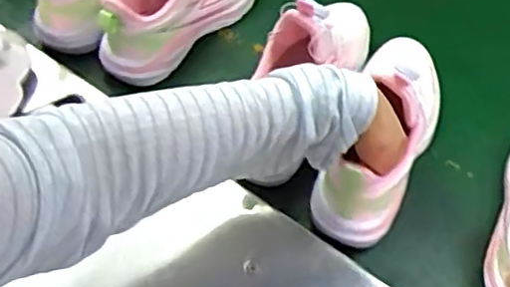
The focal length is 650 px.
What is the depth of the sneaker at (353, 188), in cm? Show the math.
Opposite edges: (424, 45), (338, 242)
Actual size across the view ≈ 20.9 cm
Size in pixels = √((424 − 338)² + (242 − 45)²) = 215 px
Depth = focal length × actual size / size in pixels = 650 × 20.9 / 215 = 63.2 cm
